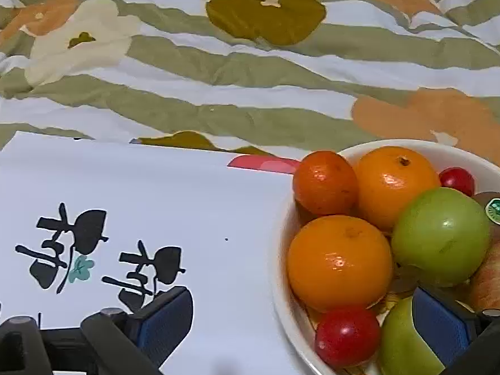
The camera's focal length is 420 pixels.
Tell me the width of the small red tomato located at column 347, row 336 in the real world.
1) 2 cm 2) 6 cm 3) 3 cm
3
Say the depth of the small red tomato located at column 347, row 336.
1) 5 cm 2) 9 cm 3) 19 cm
3
